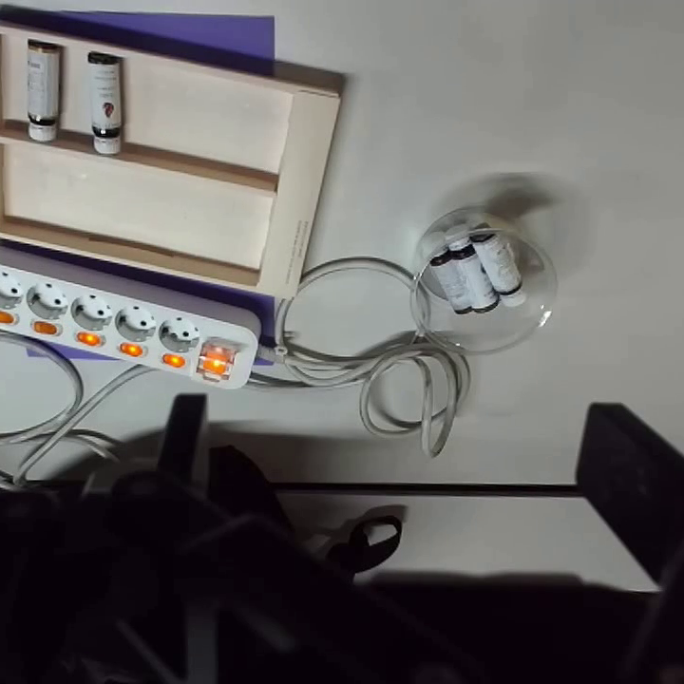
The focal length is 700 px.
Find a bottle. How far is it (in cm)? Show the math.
Position in the image: (42, 50)
Edge pixels: (42, 141), (44, 43)
Size in pixels = √((44 − 42)² + (141 − 43)²) = 98 px
Real size ≈ 8.0 cm
Distance from the camera = focal length × real size / size in pixels = 700 × 8.0 / 98 = 57.1 cm
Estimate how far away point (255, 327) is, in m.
0.676
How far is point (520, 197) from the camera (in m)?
0.623
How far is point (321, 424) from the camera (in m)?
0.772
